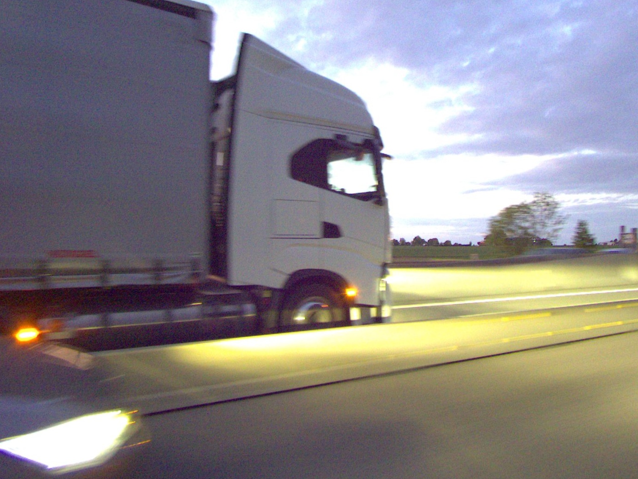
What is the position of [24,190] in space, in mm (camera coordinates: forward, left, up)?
(4440, 2820, 452)

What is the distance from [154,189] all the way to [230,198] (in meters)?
0.87

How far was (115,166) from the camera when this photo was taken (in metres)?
4.78

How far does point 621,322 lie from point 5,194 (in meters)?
9.04

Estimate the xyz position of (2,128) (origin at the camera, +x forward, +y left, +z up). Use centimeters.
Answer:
(421, 287, 97)

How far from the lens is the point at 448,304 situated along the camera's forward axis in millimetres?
10891

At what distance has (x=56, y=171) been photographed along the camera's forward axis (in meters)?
4.44

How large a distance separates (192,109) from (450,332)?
402 centimetres

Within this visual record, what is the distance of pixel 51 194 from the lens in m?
4.41

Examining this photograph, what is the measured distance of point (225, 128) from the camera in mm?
5345

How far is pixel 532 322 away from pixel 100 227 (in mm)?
5720

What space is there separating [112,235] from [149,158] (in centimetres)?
86

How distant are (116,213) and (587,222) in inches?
2484

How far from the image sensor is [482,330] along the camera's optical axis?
5.98m

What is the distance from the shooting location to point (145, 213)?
16.2 ft

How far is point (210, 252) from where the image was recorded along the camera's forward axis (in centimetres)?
527

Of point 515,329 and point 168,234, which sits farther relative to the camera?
point 515,329

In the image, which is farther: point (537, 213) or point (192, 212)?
point (537, 213)

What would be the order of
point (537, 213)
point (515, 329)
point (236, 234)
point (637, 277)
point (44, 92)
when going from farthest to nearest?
point (537, 213) > point (637, 277) > point (515, 329) > point (236, 234) > point (44, 92)

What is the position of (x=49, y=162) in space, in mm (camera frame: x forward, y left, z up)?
(4451, 2590, 708)

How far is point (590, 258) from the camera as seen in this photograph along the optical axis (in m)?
16.4

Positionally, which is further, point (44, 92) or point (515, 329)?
point (515, 329)

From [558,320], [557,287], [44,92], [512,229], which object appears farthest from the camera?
[512,229]
